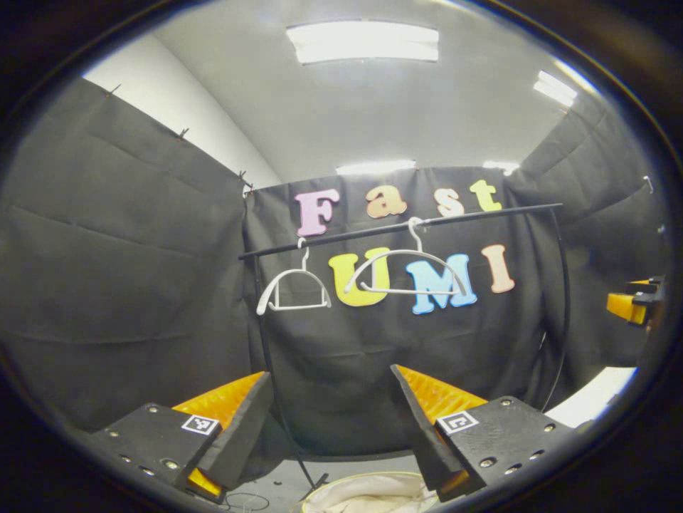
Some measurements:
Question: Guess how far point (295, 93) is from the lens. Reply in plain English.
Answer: Estimated at 1.673 m.

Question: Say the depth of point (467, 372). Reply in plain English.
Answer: Roughly 0.840 m from the viewpoint.

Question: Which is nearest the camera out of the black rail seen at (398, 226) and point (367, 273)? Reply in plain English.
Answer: The black rail seen at (398, 226) is nearer the lens.

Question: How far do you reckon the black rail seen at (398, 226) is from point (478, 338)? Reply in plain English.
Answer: About 0.832 m.

